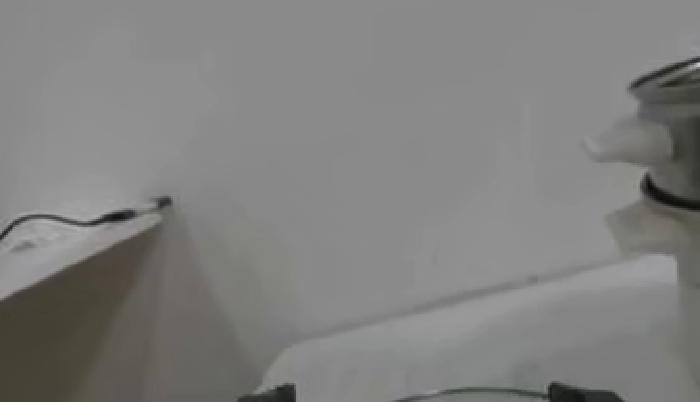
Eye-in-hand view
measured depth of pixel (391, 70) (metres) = 0.732
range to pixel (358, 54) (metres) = 0.735
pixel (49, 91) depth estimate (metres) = 0.809
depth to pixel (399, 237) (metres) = 0.768
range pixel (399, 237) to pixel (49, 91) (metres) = 0.466
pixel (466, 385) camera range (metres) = 0.546
